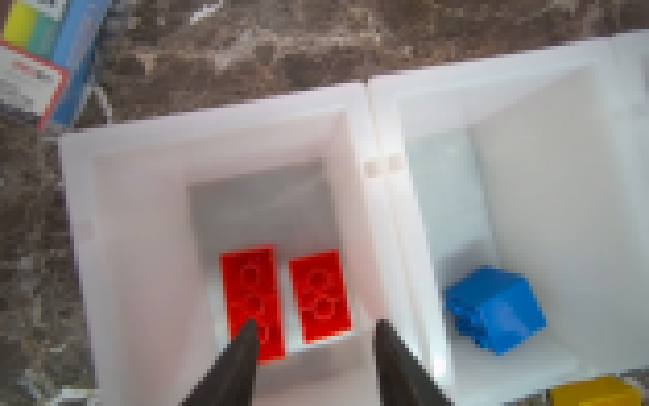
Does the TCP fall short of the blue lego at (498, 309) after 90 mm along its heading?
no
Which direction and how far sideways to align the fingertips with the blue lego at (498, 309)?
115 mm to the right
